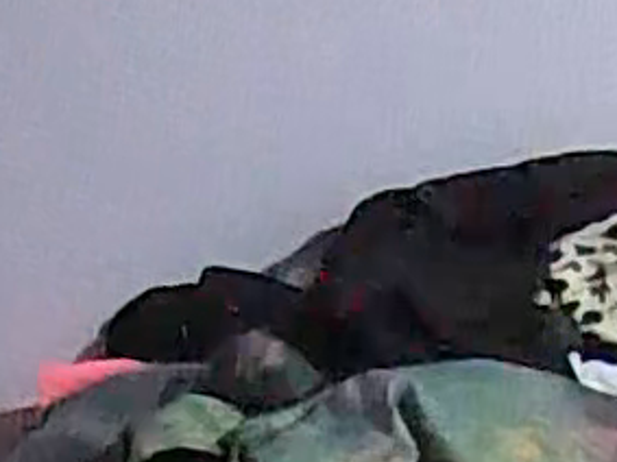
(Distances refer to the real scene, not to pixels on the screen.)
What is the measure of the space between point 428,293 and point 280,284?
0.134 meters

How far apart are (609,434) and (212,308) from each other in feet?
1.295

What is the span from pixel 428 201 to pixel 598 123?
42.2 centimetres

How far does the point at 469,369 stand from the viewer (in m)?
0.888

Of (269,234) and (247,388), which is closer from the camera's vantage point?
(247,388)

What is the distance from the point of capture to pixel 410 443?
779 mm

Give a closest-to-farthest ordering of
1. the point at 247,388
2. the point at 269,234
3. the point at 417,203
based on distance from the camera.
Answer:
the point at 247,388
the point at 417,203
the point at 269,234

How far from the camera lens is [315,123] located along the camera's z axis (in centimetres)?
109.9

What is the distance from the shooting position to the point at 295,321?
109.2 centimetres

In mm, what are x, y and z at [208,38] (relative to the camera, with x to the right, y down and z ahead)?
(-76, -146, 1034)

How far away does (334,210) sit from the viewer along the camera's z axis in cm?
117.8

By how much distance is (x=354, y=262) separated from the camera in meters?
1.107

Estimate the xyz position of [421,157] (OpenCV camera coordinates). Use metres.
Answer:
(0.095, -0.061, 1.140)

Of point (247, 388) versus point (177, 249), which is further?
point (177, 249)

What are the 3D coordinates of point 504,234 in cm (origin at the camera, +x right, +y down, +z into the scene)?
(16.4, 0.3, 113.3)

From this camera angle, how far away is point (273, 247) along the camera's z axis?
49.30 inches

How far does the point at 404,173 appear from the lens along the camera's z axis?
1171 millimetres

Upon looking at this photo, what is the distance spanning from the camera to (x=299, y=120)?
109.8 centimetres

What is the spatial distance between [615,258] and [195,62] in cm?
37.1

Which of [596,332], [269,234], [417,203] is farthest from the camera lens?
[269,234]

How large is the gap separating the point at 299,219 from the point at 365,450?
0.504m

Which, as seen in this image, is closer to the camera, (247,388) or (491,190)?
(247,388)

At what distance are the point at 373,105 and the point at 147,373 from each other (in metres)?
0.273
